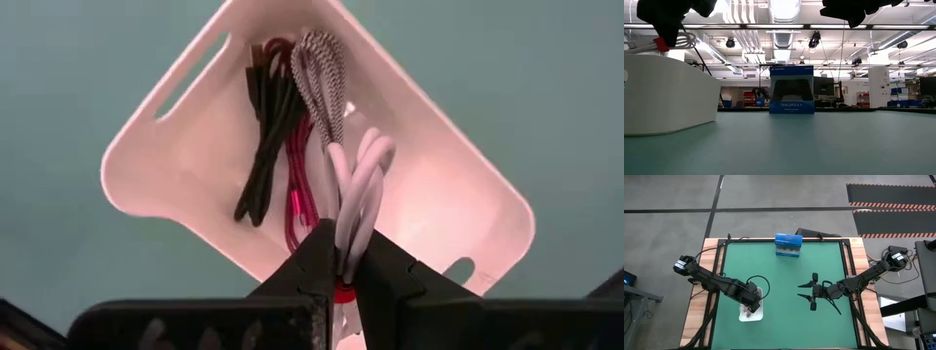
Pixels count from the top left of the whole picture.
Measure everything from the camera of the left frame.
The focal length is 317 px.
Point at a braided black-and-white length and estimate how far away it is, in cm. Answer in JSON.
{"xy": [322, 72], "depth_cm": 18.3}
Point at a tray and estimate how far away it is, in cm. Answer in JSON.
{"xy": [167, 166], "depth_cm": 21.9}
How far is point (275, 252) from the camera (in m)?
0.248
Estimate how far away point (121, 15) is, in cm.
21.7
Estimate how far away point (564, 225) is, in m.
0.344
